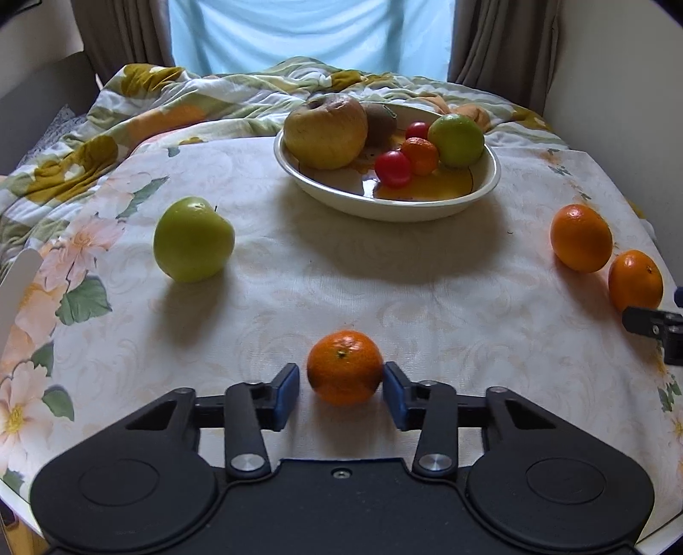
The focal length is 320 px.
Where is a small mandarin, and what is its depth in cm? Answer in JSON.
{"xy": [345, 366], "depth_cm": 13.5}
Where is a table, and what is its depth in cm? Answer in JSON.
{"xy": [427, 299], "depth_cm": 19.2}
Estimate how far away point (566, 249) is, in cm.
19.6
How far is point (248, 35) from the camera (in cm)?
103.0
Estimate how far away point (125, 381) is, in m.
0.156
